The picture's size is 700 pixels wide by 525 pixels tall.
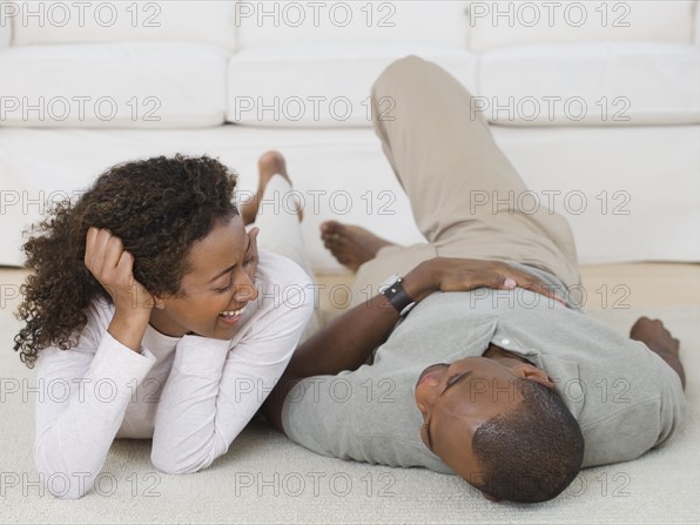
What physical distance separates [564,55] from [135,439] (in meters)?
1.58

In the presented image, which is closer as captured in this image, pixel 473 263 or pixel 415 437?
pixel 415 437

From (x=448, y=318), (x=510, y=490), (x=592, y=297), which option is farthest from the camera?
(x=592, y=297)

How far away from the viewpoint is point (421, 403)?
4.97 ft

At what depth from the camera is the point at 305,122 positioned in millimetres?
2775

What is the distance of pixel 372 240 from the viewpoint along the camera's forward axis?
2.58 metres

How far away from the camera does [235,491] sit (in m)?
1.61

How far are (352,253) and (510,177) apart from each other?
0.53 meters

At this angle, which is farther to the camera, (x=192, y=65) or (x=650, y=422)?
(x=192, y=65)

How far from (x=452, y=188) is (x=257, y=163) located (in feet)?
2.35

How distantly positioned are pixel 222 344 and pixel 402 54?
1.40 meters

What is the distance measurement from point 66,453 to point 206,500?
0.72 ft

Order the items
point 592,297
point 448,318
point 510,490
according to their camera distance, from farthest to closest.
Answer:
point 592,297
point 448,318
point 510,490

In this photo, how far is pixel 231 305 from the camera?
153cm

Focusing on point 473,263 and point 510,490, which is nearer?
point 510,490

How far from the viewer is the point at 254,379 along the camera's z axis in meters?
1.64

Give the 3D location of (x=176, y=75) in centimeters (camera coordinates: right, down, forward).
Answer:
(-45, -49, 275)

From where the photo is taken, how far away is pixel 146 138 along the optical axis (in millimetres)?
2785

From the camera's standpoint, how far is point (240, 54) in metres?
2.87

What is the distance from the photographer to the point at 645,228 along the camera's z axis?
9.16 feet

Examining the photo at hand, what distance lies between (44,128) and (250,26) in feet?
2.39

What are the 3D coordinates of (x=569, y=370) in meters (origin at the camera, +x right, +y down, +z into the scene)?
(0.33, 0.16, 1.59)

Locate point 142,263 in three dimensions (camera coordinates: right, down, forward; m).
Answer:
(-0.29, 0.00, 1.45)
